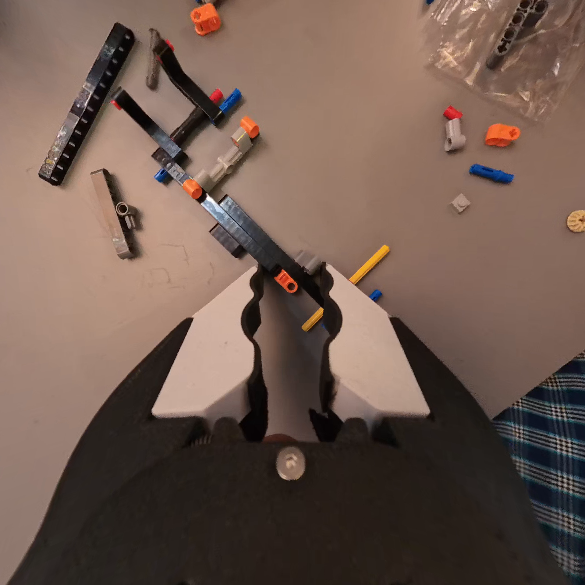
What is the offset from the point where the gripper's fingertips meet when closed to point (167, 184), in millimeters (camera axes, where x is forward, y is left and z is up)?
(3, 79, 53)

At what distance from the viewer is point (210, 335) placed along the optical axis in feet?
0.279

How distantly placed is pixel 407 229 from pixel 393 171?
0.120ft

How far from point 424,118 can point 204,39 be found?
0.469 feet

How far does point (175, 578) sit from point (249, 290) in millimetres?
85

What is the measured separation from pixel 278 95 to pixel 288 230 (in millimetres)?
82

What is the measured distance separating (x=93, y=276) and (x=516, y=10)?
0.296m

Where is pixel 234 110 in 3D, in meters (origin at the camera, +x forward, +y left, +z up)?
(0.152, 0.036, 0.112)

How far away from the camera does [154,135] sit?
147 millimetres

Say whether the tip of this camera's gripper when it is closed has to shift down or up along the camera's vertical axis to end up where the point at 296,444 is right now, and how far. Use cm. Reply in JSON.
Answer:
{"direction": "down", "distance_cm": 4.8}

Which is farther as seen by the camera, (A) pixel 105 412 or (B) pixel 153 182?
(B) pixel 153 182

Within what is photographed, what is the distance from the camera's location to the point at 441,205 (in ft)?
0.498

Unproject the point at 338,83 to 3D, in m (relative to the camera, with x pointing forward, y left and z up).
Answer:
(0.150, -0.028, 0.128)

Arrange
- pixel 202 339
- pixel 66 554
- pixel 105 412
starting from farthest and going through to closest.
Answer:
pixel 202 339 → pixel 105 412 → pixel 66 554

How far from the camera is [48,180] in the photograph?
0.490ft

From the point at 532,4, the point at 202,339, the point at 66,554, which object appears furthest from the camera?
the point at 532,4

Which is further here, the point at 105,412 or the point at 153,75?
the point at 153,75

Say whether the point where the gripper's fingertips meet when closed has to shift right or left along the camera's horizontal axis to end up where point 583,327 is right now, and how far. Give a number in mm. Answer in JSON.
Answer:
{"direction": "right", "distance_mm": 181}

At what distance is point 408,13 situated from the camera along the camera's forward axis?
0.147 metres

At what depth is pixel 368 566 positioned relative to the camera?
38mm

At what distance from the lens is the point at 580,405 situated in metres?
0.154

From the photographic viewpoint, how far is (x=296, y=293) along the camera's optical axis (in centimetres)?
15.6

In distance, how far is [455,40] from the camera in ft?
0.481

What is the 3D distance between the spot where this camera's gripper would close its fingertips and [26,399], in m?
0.196

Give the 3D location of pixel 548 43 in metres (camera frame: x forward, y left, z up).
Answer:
(0.144, -0.150, 0.147)

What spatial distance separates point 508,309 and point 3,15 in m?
0.361

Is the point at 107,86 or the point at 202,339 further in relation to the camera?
the point at 107,86
